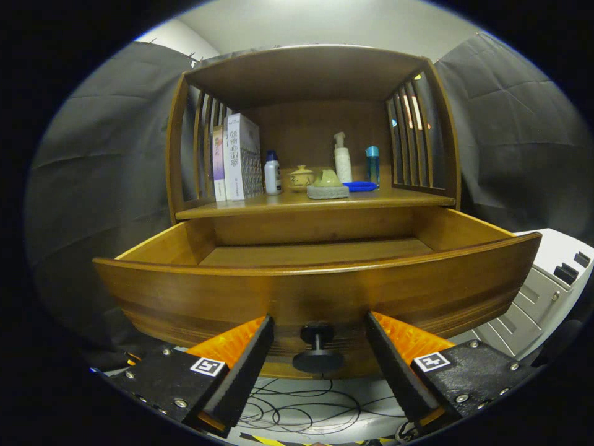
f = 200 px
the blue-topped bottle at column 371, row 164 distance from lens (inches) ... 20.4
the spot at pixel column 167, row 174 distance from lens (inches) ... 12.5
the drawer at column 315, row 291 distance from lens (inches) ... 5.1
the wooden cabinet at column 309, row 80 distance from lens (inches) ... 16.4
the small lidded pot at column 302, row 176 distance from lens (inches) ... 20.5
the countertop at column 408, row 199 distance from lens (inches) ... 11.7
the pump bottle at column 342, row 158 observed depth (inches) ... 21.0
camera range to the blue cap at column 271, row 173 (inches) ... 20.3
